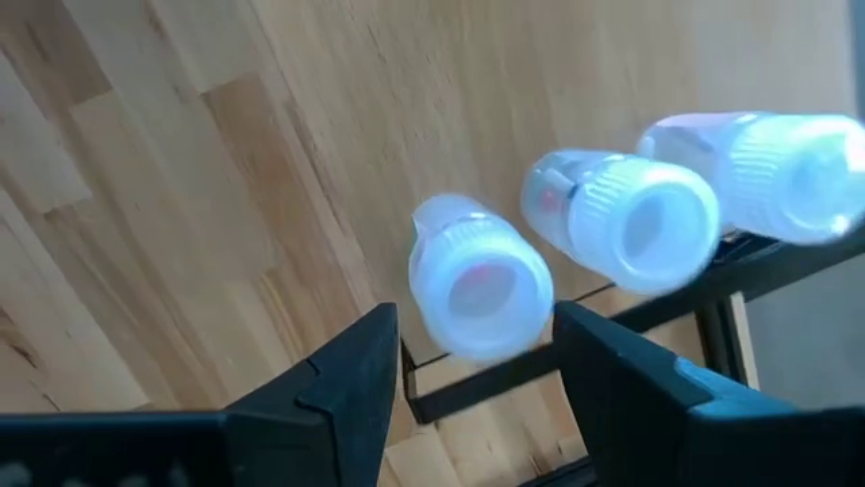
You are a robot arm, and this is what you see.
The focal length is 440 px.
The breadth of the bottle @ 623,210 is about 3.1 cm.
